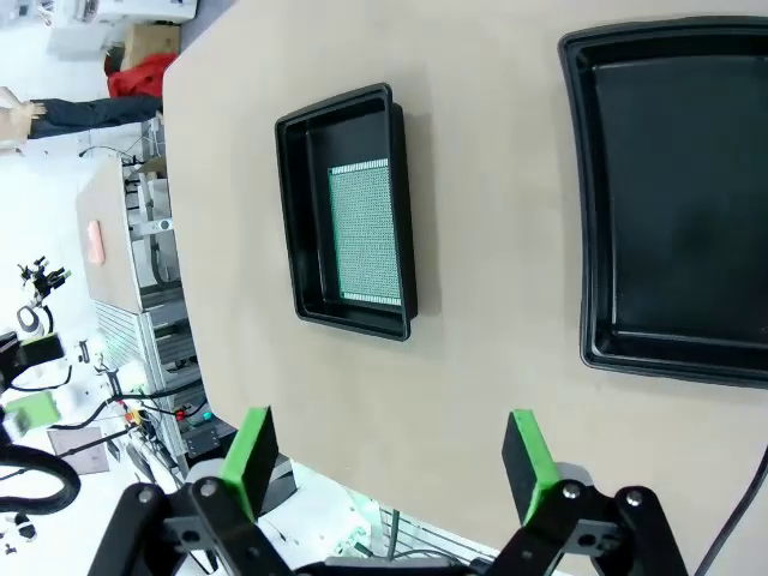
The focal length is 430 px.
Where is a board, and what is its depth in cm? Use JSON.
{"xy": [364, 234], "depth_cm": 36.0}
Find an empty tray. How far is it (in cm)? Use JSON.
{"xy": [677, 204], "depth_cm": 19.7}
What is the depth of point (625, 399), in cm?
24.3
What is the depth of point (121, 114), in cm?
225.0
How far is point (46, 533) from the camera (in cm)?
198.4
